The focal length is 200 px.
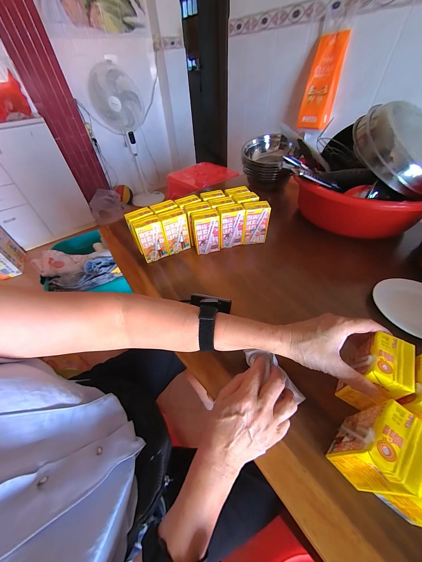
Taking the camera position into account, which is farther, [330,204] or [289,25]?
[289,25]

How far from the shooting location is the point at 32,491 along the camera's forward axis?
18.6 cm

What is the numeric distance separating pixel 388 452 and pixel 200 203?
540 millimetres

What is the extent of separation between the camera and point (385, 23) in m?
0.79

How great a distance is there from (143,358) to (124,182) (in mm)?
2247

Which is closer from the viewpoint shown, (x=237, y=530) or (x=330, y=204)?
(x=237, y=530)

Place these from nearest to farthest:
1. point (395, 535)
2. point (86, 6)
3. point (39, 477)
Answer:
point (39, 477)
point (395, 535)
point (86, 6)

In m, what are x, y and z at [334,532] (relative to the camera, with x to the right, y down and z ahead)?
(0.135, 0.275, 0.220)

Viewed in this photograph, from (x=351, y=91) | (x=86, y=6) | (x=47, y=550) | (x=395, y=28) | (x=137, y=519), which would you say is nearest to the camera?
(x=47, y=550)

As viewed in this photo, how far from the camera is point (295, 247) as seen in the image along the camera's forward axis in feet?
1.84

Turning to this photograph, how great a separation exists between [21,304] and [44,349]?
5.5cm

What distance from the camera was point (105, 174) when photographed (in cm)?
217.8

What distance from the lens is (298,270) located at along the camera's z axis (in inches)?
19.76

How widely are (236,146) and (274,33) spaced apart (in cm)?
70.5

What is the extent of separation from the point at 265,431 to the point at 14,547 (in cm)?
23.6

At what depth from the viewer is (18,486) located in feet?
0.57

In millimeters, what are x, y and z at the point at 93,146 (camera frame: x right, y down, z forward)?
(-1187, -1365, 2035)

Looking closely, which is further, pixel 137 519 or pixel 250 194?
pixel 250 194

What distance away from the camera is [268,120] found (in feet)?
5.06

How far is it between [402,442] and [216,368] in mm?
232

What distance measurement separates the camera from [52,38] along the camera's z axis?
5.289 feet

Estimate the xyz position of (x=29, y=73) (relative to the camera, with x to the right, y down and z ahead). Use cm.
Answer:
(-147.6, -168.3, 163.3)

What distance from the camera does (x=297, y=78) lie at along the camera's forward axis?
1.19 meters
